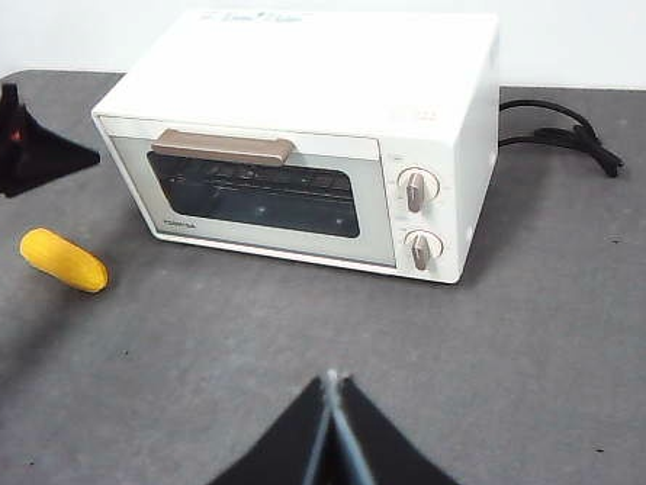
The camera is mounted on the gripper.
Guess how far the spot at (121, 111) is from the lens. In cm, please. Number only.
63.4
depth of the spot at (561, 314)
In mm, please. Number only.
629
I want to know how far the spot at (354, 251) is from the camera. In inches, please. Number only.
26.2
